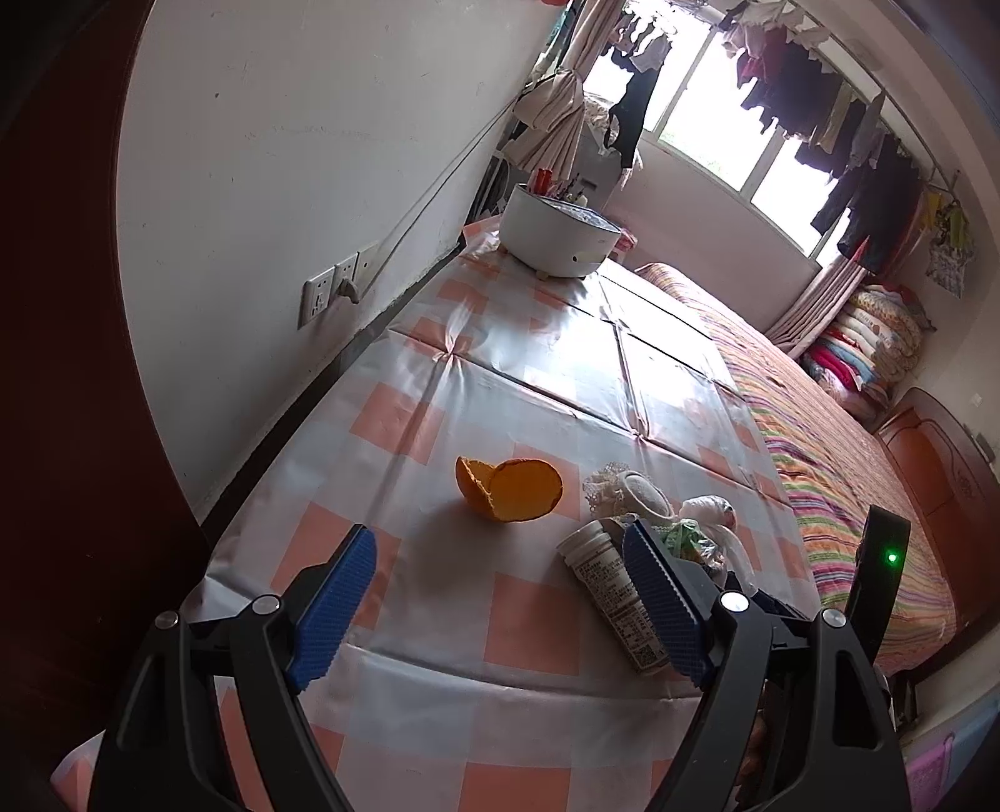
Q: In cm, what is the displacement from the camera's optical center to the white bottle? Use the axes x right, y up, z backward.
A: (6.3, -9.6, -20.0)
Q: in camera coordinates (x right, y up, z backward), what is the position of the orange peel? use cm.
A: (0.6, -3.8, -22.3)
